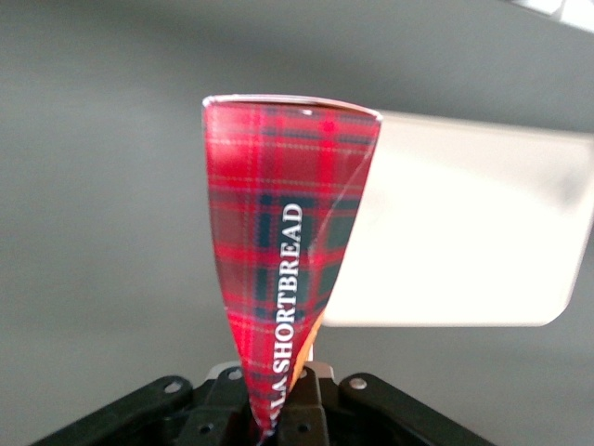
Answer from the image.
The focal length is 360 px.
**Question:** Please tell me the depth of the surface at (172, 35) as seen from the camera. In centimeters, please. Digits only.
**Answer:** 36.5

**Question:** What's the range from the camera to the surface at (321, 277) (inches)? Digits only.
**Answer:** 3.4

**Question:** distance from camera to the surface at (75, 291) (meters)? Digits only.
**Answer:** 0.415

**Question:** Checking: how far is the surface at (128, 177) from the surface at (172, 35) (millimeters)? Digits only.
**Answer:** 155

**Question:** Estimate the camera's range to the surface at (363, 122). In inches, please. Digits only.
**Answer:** 3.1

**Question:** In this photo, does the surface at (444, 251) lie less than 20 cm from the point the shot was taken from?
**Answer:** No

